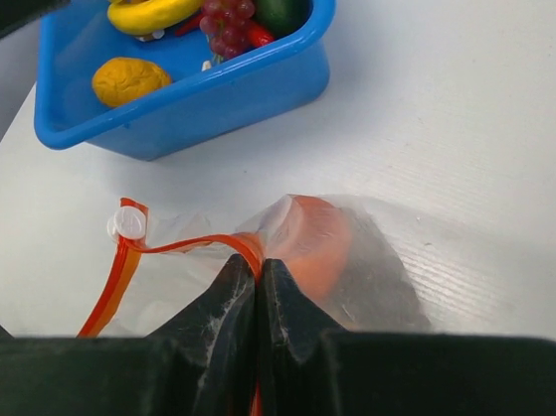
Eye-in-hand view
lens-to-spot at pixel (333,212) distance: 404 mm
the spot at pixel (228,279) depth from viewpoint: 116 mm
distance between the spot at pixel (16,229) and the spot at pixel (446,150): 542 mm
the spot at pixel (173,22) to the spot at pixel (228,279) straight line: 488 mm
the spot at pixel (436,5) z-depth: 438 mm
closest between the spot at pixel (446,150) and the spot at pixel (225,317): the spot at pixel (225,317)
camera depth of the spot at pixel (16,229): 566 mm
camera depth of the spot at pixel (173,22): 520 mm
